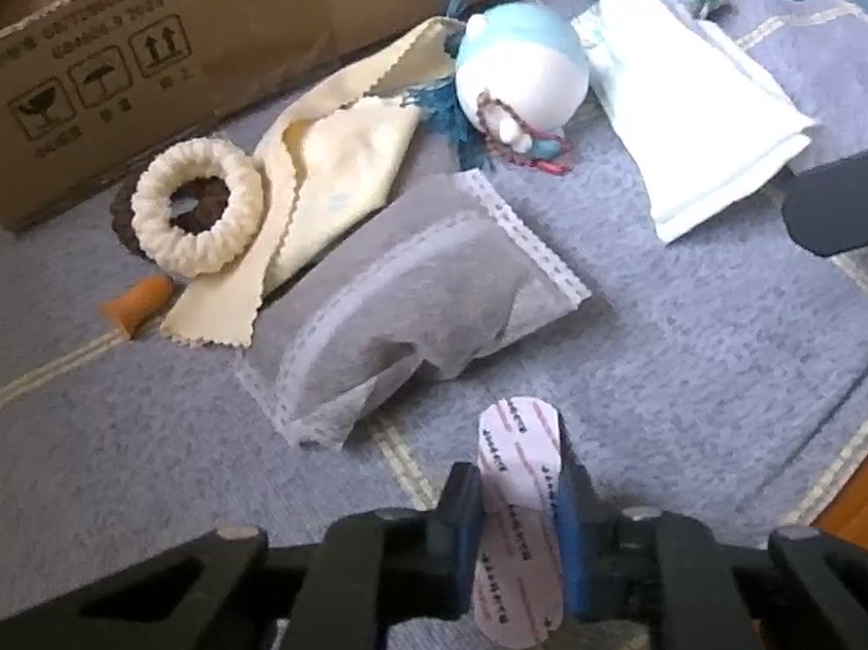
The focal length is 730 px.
Operator: Can you confirm whether the pale egg-shaped plush @ (520, 58) is narrower than 3.3 in? Write 1 for yes and 0 for no.
Robot: 1
Operator: Looking at this image, is the cream cloth @ (332, 154) placed to the right or the left of the pale egg-shaped plush @ (520, 58)?
Robot: left
Operator: In comparison with the white cloth @ (699, 114), is the pale egg-shaped plush @ (520, 58) positioned left or right in the photo?
Robot: left
